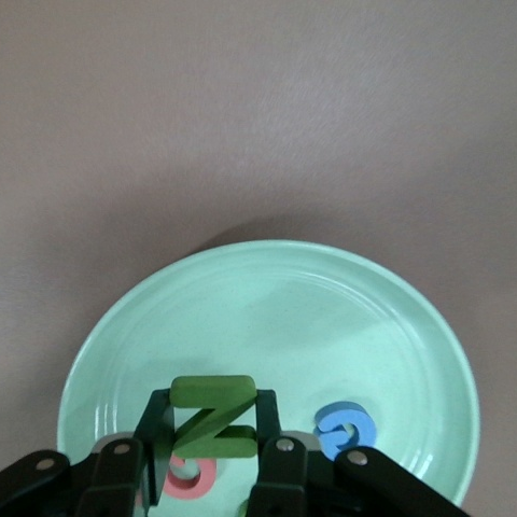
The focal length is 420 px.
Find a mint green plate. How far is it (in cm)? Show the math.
Location: (325, 327)
Opposite edges: (86, 341), (473, 382)
Apparent size = √((473 - 86)² + (382 - 341)²) = 389 px
Real size ≈ 17.7 cm
Depth = focal length · real size / apparent size = 420 · 17.7 / 389 = 19.1 cm
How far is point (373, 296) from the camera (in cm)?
19.7
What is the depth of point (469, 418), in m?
0.20
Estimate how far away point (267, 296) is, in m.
0.20
